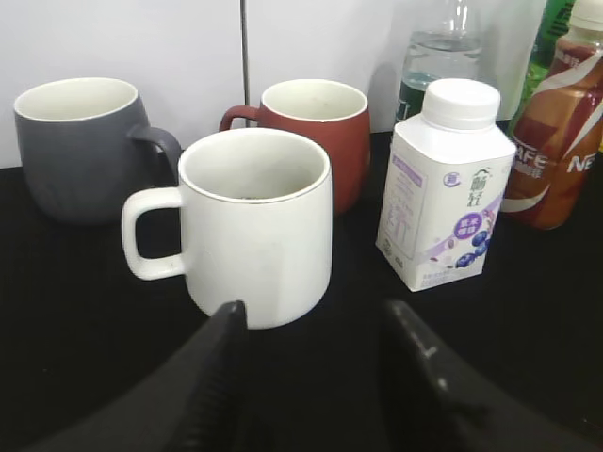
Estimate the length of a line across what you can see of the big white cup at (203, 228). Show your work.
Real size ≈ 11.2 cm
Endpoints: (122, 228), (332, 228)
Size in the image = 332 − 122 = 210 px
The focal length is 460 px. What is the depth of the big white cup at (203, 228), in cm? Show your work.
Depth = focal length × real size / size in the image = 460 × 11.2 / 210 = 24.5 cm
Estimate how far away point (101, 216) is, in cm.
32.3
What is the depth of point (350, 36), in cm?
41.9
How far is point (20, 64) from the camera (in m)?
0.357
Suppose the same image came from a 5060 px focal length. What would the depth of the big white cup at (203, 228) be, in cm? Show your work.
Depth = focal length × real size / size in the image = 5060 × 11.2 / 210 = 269.9 cm
